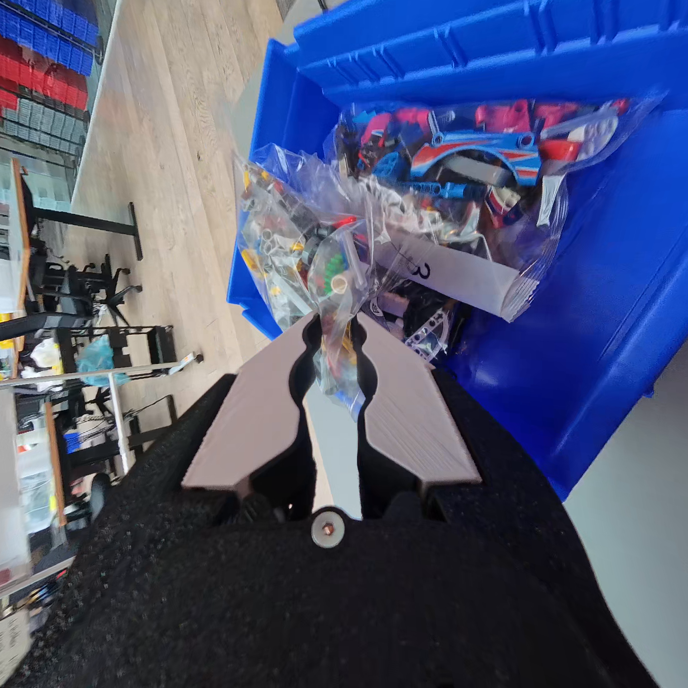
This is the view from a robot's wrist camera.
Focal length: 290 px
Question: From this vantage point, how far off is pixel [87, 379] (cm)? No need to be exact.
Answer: Close to 186cm.

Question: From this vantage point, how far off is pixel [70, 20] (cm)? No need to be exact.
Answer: It's 291cm away.

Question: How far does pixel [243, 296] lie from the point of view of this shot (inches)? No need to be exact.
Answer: Close to 12in.

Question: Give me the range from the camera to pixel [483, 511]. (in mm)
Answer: 58mm or so.

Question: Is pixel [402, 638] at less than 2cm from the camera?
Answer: no

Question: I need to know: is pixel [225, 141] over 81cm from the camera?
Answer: yes

